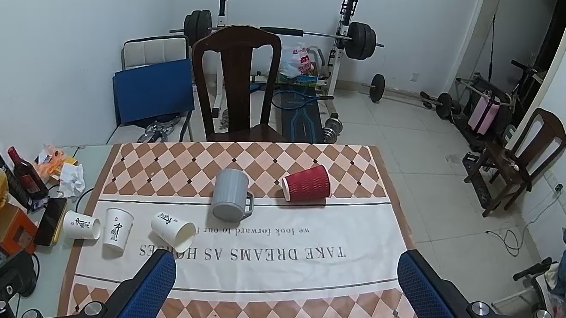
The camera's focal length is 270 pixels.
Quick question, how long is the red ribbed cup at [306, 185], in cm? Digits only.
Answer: 11.4
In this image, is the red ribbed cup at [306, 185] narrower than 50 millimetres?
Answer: No.
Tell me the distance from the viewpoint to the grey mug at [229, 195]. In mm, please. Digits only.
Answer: 574
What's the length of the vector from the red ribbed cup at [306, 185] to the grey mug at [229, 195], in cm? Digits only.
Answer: 18.5
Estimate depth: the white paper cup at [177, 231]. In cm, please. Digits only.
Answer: 50.3
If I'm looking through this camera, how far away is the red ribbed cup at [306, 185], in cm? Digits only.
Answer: 63.7
